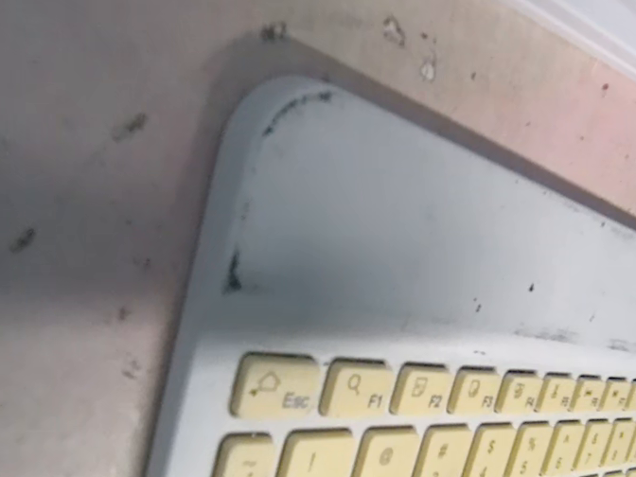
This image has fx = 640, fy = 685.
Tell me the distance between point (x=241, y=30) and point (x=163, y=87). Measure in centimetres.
1.2 centimetres.
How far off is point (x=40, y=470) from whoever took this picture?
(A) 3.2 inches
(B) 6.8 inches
A
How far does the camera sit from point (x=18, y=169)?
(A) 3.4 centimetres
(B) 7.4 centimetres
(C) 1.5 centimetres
B
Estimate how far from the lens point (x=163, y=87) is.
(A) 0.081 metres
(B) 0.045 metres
A
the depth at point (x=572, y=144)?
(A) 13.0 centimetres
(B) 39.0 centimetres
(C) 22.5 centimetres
A
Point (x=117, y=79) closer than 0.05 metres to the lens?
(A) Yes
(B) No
B
